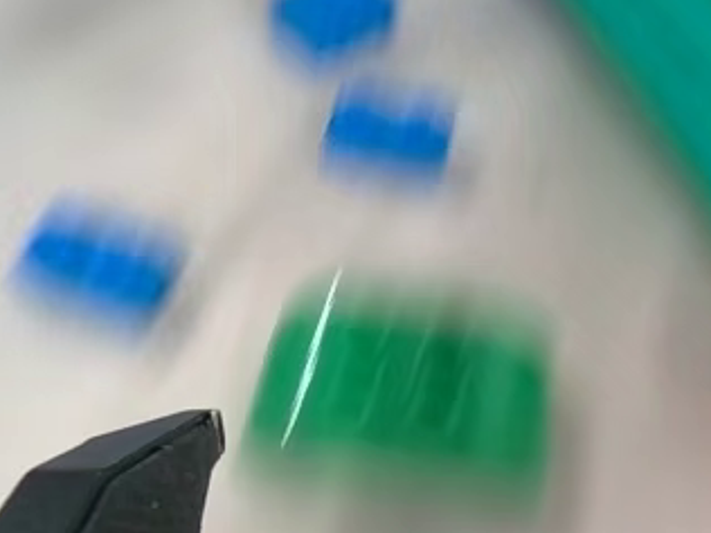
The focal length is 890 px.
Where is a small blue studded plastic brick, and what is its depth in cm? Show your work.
Location: (109, 262)
Endpoints: (32, 233), (170, 288)
Size in pixels = √((170 − 32)² + (288 − 233)²) = 149 px
Physical size ≈ 3.4 cm
Distance from the camera = focal length × physical size / size in pixels = 890 × 3.4 / 149 = 20.3 cm
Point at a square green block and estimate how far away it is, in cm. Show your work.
Location: (424, 381)
Endpoints: (266, 366), (546, 394)
Size in pixels = √((546 − 266)² + (394 − 366)²) = 281 px
Physical size ≈ 5.9 cm
Distance from the camera = focal length × physical size / size in pixels = 890 × 5.9 / 281 = 18.7 cm
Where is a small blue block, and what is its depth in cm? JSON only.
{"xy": [334, 5], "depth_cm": 24.8}
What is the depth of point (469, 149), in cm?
24.2
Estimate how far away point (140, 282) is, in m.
0.196
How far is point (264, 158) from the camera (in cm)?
23.3
